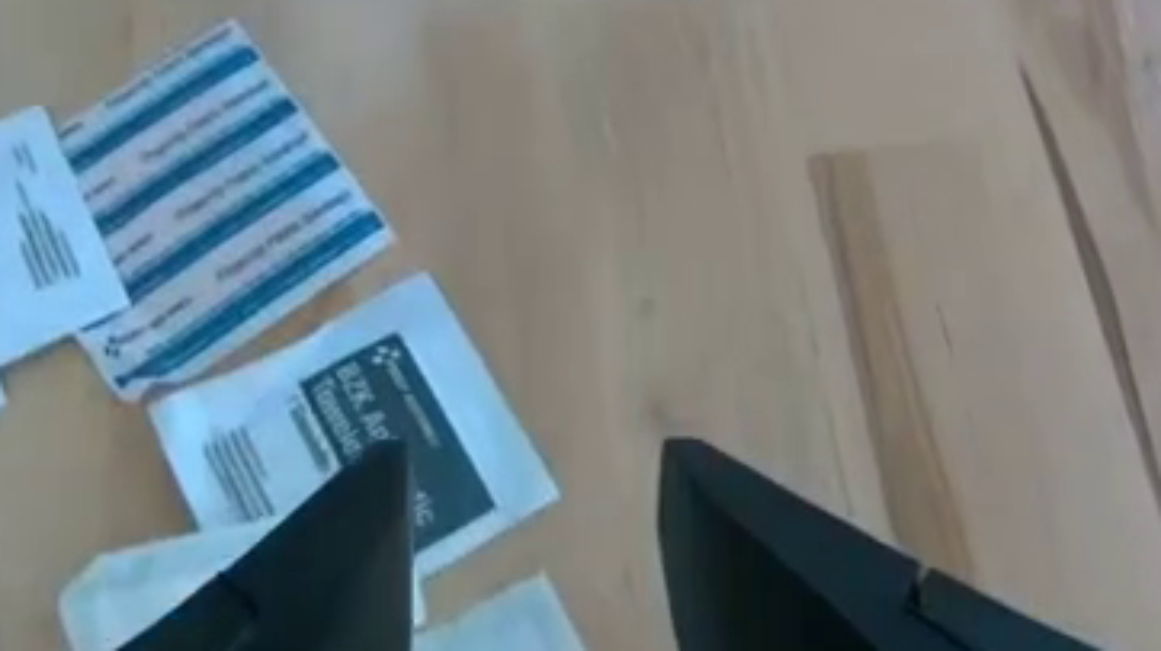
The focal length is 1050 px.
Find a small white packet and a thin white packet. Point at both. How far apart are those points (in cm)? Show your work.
Small white packet: at (383, 376), depth ≈ 18.6 cm
Thin white packet: at (242, 222), depth ≈ 19.9 cm
Gap across the image ≈ 4.0 cm
Depth gap = 19.9 − 18.6 = 1.3 cm
Distance = √(gap across the image² + depth gap²) = √(4.0² + 1.3²) = 4.2 cm
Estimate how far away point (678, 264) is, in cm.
19.0
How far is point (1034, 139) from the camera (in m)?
0.19
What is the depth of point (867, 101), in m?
0.20
